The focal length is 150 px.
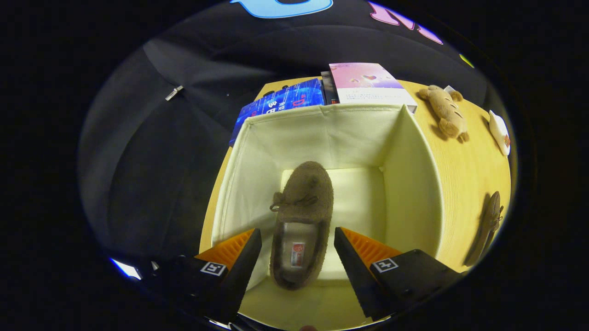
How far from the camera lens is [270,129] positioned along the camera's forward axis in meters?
0.185

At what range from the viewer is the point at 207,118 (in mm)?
630

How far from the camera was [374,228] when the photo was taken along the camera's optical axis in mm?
216

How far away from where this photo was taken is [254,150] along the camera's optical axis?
0.192 meters

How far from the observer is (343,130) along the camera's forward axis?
0.176 meters

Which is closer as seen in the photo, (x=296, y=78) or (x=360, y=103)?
(x=360, y=103)

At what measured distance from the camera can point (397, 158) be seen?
17.4 cm

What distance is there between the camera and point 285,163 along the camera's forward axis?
0.882ft

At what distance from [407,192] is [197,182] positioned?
0.758 m

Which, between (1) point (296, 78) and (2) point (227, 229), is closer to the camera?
(2) point (227, 229)

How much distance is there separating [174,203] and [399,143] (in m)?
0.780

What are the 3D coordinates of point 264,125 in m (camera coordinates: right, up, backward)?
(-0.043, 0.066, -0.178)

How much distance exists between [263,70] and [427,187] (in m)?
0.694

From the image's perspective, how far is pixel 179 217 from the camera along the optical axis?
0.484 m

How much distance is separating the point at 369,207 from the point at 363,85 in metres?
0.274

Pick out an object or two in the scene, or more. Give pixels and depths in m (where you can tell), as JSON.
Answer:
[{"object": "wooden table", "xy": [464, 174]}, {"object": "brown plush toy", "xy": [444, 110]}, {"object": "brown fuzzy moccasin shoe", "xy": [303, 202]}, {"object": "blue book", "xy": [285, 101], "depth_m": 0.336}, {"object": "cream fabric storage box", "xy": [414, 174], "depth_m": 0.127}, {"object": "pink book", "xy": [368, 82], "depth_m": 0.242}]

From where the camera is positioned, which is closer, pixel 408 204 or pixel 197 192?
pixel 408 204

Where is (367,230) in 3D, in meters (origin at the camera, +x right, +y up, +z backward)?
(0.117, -0.114, -0.219)
